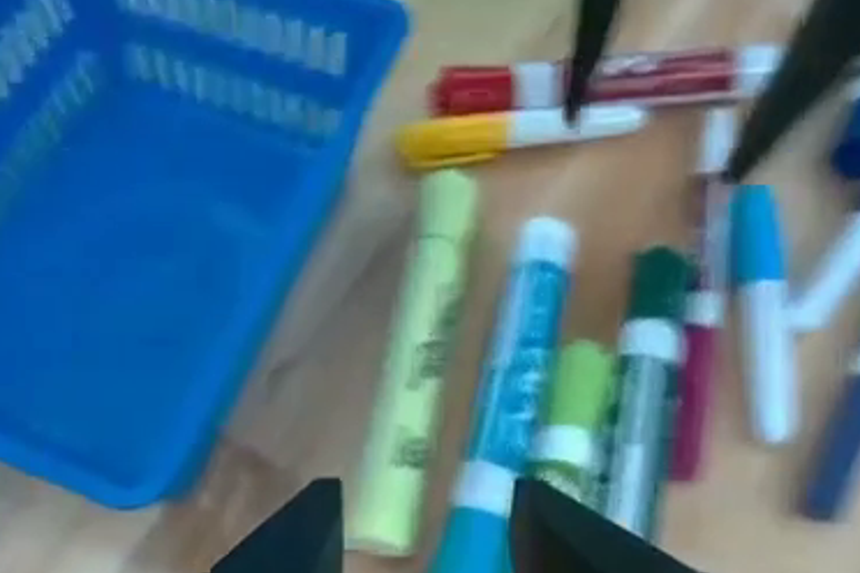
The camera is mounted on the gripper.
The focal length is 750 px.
In a swap of the green marker at pixel column 401, row 428 and the pink-capped marker at pixel column 706, row 206, is the pink-capped marker at pixel column 706, row 206's trip across the image toward the right or left? Answer: left
Hand placement for shoving the pink-capped marker at pixel column 706, row 206 away from the gripper: right or left side of it, from the camera's view? Answer: left
After mirroring the image top-to-bottom, is the blue basket at pixel column 17, row 266 on the right or left side? Answer: left
